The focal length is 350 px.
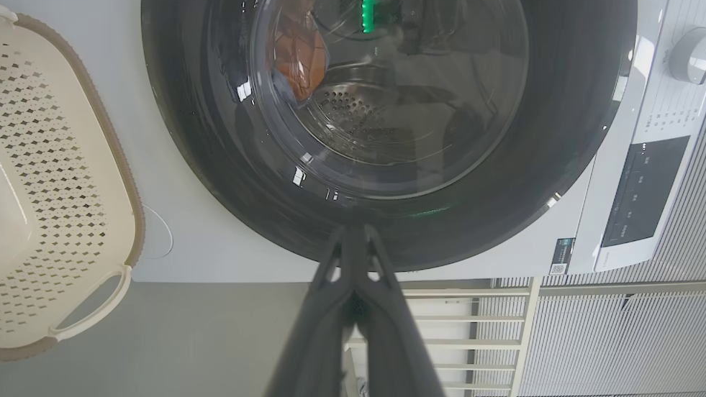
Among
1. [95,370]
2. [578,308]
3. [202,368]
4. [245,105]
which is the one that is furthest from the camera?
[578,308]

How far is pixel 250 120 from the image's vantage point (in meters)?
0.40

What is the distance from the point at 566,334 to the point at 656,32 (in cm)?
161.5

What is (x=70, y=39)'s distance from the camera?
0.39 meters

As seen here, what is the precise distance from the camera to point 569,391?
1737mm

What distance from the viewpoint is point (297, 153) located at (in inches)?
17.54

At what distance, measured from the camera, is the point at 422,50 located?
1.363 ft

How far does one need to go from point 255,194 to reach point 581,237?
43.2cm

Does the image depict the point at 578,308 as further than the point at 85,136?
Yes

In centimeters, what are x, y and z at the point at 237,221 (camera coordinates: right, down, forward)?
(-16.0, 3.2, 49.4)

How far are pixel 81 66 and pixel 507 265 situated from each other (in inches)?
22.72

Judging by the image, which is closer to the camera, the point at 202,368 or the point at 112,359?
the point at 112,359

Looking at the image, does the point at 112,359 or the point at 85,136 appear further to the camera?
the point at 112,359

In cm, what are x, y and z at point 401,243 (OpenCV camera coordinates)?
(6.4, 5.8, 45.2)

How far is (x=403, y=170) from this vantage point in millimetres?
457

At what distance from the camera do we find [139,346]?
2.064ft

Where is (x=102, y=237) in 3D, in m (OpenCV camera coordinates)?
(-0.315, 0.050, 0.445)

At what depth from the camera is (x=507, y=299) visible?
157.4cm

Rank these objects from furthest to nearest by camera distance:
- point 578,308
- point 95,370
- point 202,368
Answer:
point 578,308 → point 202,368 → point 95,370

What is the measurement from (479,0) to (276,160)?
28.8 cm

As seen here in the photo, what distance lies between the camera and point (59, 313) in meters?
0.36

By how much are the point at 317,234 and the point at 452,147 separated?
201mm
